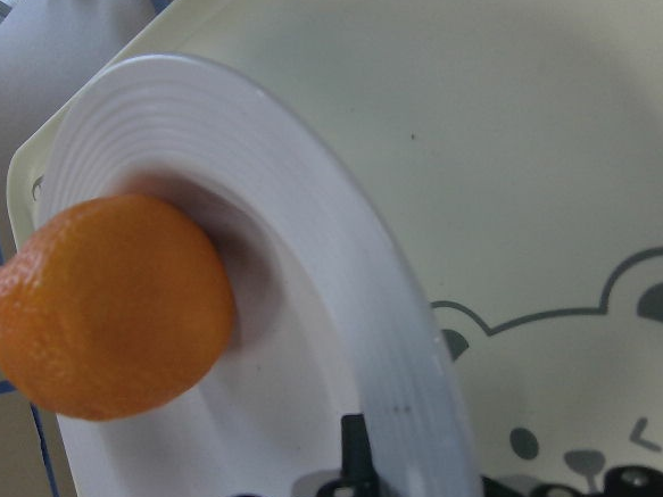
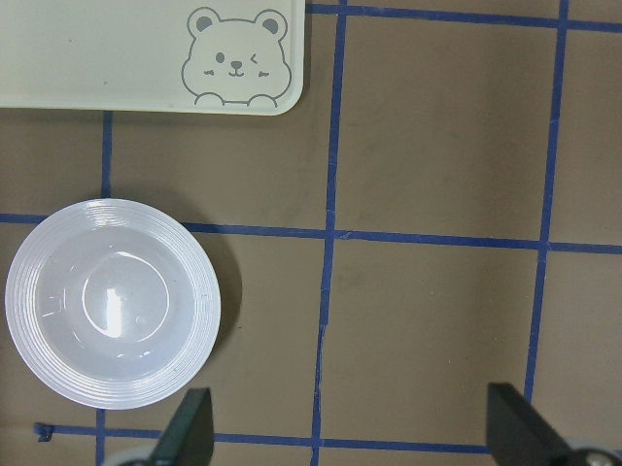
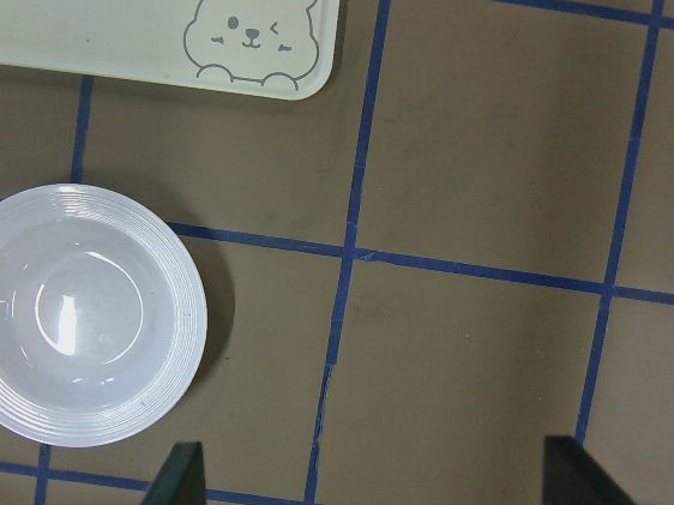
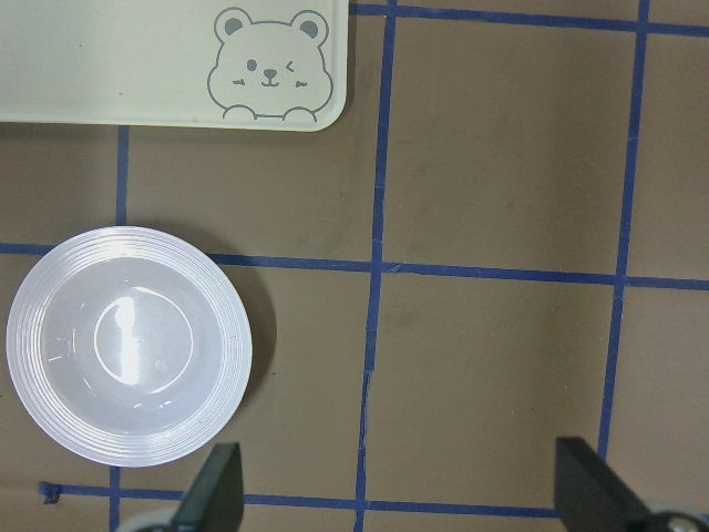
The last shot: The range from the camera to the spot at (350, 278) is 49.6 centimeters.
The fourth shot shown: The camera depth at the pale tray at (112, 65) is 47.5 centimeters.
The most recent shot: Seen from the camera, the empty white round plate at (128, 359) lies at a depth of 49.5 centimeters.
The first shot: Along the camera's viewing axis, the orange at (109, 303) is 15.8 centimeters out.
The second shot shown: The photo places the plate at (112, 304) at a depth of 49.4 centimeters.
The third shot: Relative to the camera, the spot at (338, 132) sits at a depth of 48.6 centimeters.
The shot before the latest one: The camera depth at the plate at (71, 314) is 49.0 centimeters.
